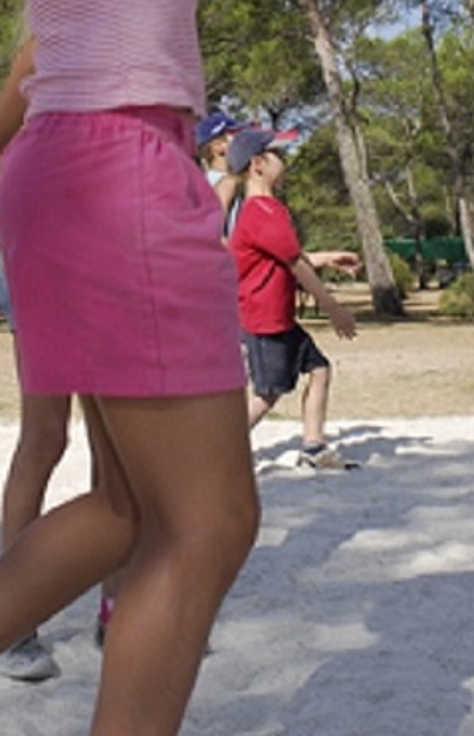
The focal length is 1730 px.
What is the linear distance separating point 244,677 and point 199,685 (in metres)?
0.11

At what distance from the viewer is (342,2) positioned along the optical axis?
32513mm

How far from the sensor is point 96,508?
2363 mm

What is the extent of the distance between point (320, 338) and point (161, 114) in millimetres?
20956

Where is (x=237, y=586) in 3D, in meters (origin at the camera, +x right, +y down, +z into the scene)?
(0.00, 0.55, 4.42)

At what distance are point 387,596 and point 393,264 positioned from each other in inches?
1397

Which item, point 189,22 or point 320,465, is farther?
point 320,465

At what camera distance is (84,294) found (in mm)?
2089

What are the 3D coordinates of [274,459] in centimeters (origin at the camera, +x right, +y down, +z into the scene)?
(16, 39, 745)

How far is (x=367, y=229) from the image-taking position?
29655 millimetres

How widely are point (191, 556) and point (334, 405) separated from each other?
362 inches

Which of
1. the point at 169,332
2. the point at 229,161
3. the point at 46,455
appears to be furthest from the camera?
the point at 229,161

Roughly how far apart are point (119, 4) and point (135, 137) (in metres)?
0.17

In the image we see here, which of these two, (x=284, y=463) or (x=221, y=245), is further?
(x=284, y=463)

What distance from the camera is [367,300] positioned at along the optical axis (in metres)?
40.3

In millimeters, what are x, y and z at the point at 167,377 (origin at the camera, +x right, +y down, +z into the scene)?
(-82, 12, 2053)

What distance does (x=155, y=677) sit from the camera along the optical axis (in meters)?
2.08

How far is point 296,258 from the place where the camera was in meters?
6.79

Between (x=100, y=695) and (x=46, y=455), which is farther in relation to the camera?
(x=46, y=455)

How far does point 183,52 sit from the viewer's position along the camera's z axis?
2158mm

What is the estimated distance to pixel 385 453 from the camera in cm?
741

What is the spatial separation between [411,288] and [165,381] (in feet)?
141

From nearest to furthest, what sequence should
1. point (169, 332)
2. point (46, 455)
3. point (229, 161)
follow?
point (169, 332)
point (46, 455)
point (229, 161)
